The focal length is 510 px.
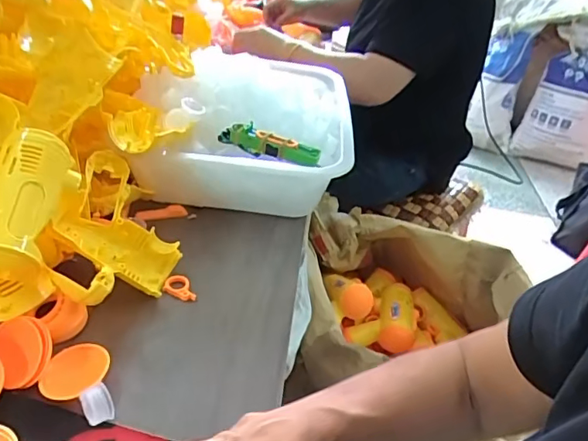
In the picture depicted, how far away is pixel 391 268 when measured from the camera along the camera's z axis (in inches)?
39.35

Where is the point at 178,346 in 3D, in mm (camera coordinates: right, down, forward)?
(-105, 115, 463)

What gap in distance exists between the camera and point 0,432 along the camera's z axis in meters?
0.358

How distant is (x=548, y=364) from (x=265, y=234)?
0.380 meters

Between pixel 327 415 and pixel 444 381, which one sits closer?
pixel 327 415

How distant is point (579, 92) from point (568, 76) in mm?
79

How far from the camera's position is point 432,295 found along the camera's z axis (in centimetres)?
96.6

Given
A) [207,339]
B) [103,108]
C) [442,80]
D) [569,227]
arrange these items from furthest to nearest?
[569,227] > [442,80] > [103,108] > [207,339]

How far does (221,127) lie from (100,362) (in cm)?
31.8

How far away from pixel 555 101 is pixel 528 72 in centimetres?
23.8

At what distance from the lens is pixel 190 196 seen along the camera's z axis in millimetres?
620

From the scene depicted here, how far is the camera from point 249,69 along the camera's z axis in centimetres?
79.1

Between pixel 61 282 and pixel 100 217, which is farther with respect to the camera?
pixel 100 217

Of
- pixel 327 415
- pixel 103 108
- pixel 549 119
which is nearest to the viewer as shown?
pixel 327 415

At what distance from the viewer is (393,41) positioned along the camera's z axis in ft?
2.945

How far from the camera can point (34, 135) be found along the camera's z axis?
0.437 meters

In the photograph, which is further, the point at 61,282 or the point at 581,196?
the point at 581,196

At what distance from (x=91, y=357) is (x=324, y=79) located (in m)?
0.571

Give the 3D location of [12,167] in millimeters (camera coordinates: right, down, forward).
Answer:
(-237, -45, 423)

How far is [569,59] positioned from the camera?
7.161 feet

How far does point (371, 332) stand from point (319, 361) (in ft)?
0.527

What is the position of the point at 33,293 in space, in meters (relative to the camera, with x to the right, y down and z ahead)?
(-0.218, 0.061, 0.421)

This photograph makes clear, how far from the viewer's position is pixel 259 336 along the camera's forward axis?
0.496m
